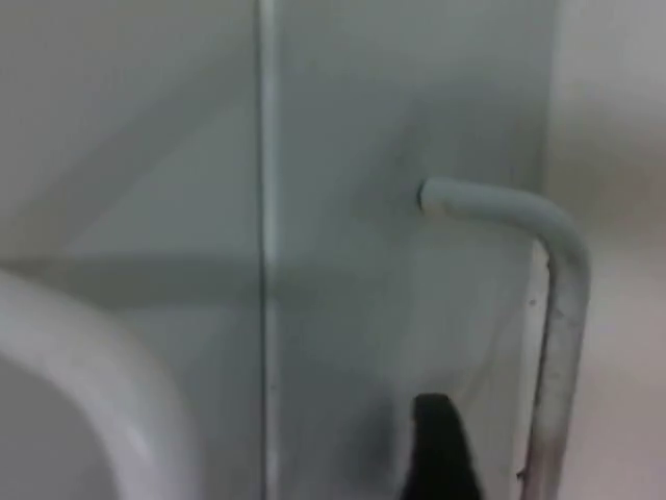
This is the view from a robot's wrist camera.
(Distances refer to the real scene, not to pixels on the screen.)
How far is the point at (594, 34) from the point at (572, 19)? 0.6 centimeters
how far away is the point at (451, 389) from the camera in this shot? 13.9 centimeters
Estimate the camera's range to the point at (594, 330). 15.0 centimeters
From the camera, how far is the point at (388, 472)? 13.1 centimeters
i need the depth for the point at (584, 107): 14.1 centimeters
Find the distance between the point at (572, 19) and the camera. 13.9 centimeters
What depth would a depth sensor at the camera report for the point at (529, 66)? 13.8 centimeters
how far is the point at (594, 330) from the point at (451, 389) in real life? 3.9 centimeters
